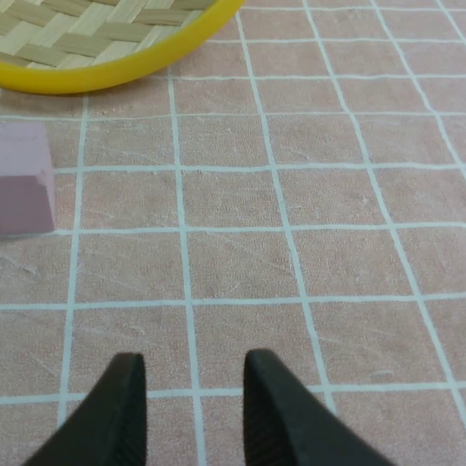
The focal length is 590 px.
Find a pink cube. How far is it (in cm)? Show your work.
Pixel: (6, 167)
Opposite edges: (4, 124), (9, 233)
Apparent span = √((9 − 4)² + (233 − 124)²) = 109 px
Physical span ≈ 4.8 cm
Depth = focal length × physical span / apparent span = 590 × 4.8 / 109 = 26.0 cm
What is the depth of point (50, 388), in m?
0.214
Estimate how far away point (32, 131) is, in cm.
25.6
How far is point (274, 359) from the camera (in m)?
0.110
